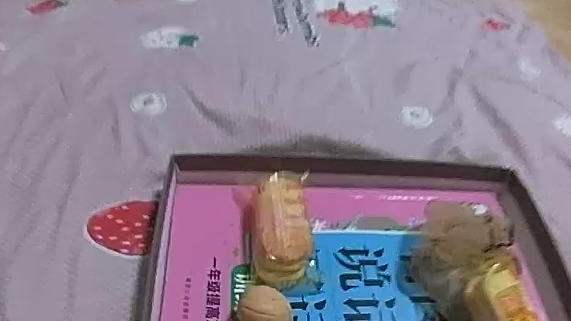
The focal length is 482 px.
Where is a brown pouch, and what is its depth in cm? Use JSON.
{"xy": [461, 248], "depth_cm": 31.1}
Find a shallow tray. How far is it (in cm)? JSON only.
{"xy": [546, 249], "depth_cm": 33.8}
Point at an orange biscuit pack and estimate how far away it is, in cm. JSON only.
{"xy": [282, 229], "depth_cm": 33.1}
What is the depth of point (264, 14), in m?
0.62
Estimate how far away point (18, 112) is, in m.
0.44
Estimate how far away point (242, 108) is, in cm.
45.6
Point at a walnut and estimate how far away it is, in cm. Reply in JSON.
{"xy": [264, 310], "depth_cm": 28.5}
